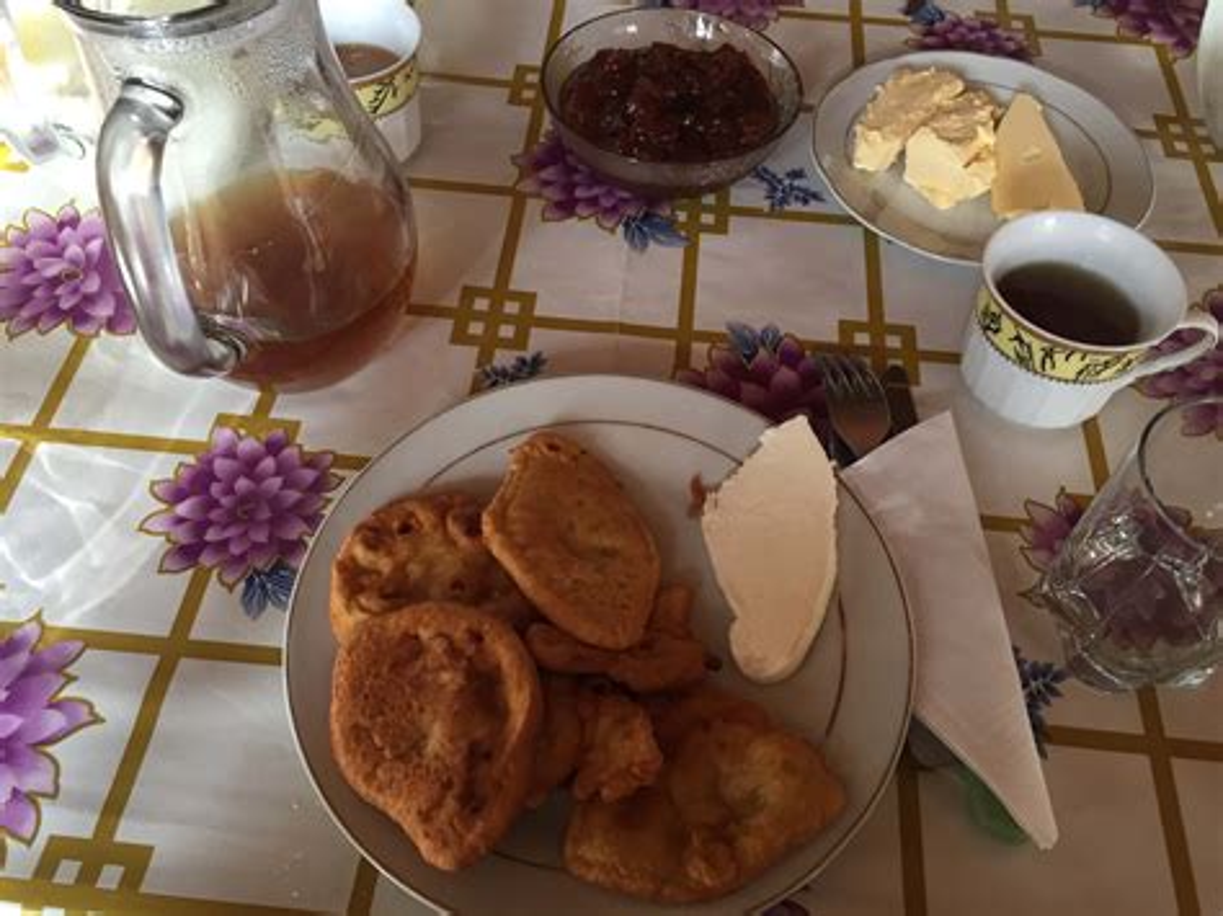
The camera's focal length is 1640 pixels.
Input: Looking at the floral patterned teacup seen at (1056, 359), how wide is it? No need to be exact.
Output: 83 millimetres
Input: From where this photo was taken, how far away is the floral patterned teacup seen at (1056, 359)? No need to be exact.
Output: 670 millimetres
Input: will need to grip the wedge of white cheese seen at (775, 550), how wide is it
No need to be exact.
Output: 50 millimetres
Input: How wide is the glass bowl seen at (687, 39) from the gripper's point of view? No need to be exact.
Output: 127 millimetres
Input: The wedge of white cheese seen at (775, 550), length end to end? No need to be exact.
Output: 100 millimetres
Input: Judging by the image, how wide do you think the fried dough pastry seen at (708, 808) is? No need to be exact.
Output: 69 millimetres
